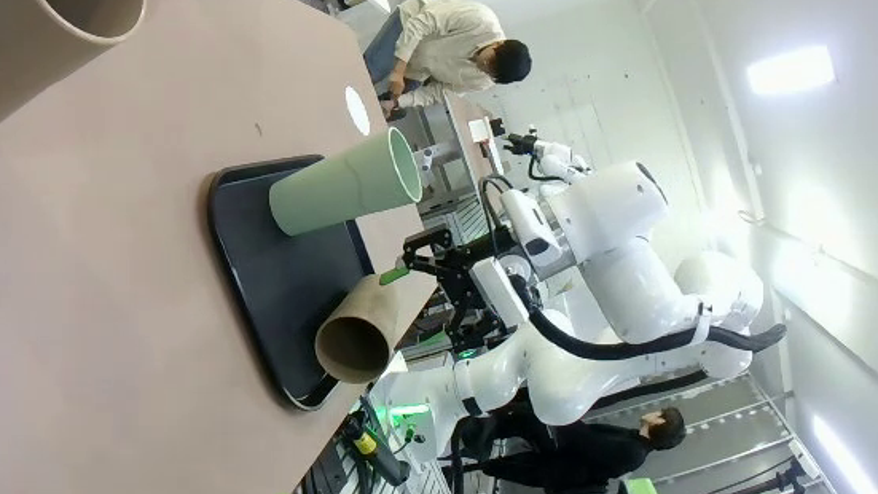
Looking through the back of a transparency of this image, is the mint green cup at (372, 177) on the right or left of the tan cup at (47, 5)?
Answer:
left
If the tan cup at (47, 5) were pushed directly toward the centre of the photo, which way would it move in the image, right or left?
Answer:
right
Suppose both were swapped for identical balls at the same spots. Which ball would appear larger, the tan cup at (47, 5) or the mint green cup at (372, 177)?
Answer:
the tan cup
